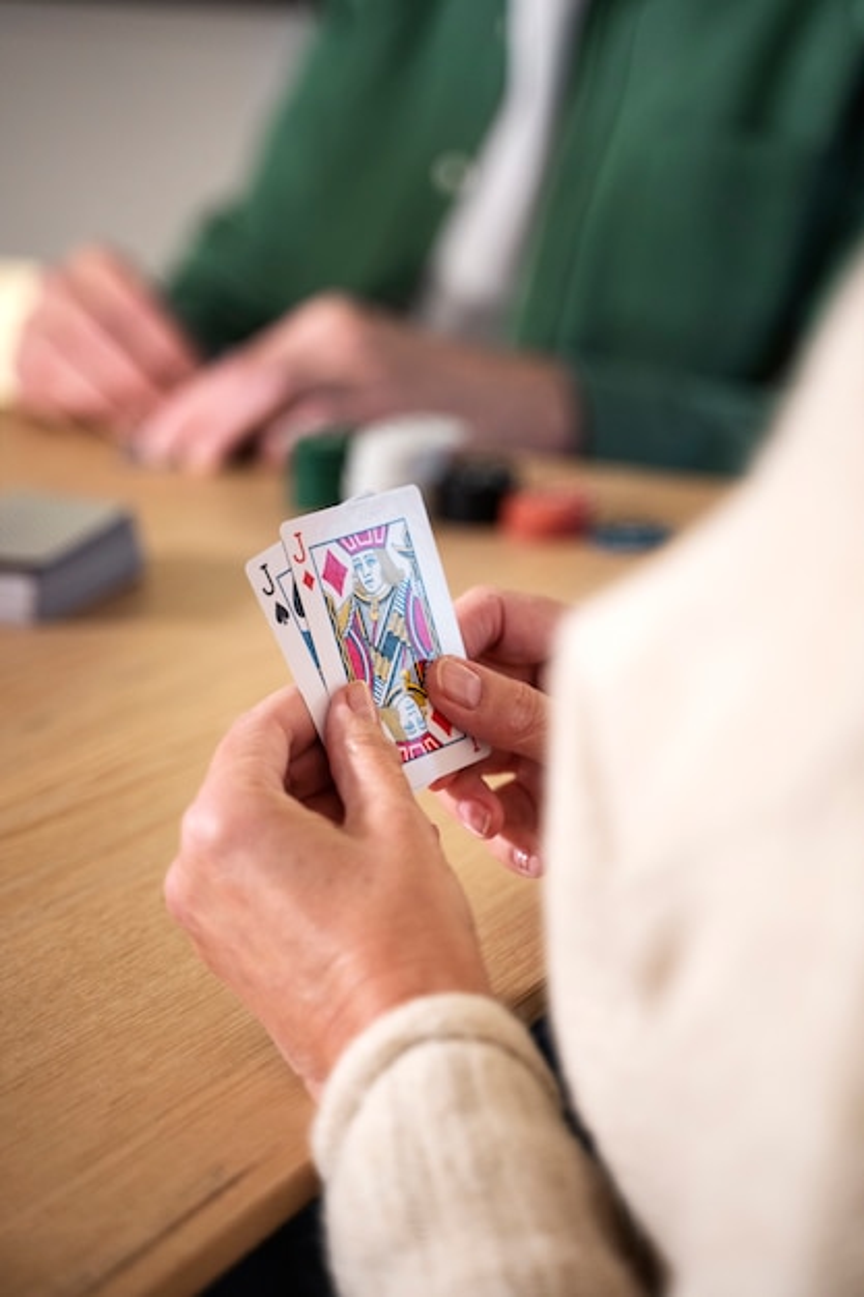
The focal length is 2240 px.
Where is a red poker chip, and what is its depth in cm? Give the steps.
Position in the image: (545, 512)
Edges: (500, 516), (589, 510)
Size in the image = √((589 - 500)² + (516 - 510)²) = 89 px
Actual size ≈ 3.9 cm
Distance from the camera = focal length · actual size / size in the image = 2240 · 3.9 / 89 = 98.2 cm
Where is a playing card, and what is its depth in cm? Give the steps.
Position in the image: (382, 616)
Edges: (342, 504), (438, 777)
Size in the image = √((438 - 342)² + (777 - 504)²) = 289 px
Actual size ≈ 8.6 cm
Distance from the camera = focal length · actual size / size in the image = 2240 · 8.6 / 289 = 66.7 cm
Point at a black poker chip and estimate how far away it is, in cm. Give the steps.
Position in the image: (475, 487)
Edges: (436, 510), (510, 467)
Size in the image = √((510 - 436)² + (510 - 467)²) = 86 px
Actual size ≈ 3.8 cm
Distance from the camera = focal length · actual size / size in the image = 2240 · 3.8 / 86 = 99.0 cm
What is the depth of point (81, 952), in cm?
63.4
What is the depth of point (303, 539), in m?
0.653
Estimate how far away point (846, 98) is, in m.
1.266
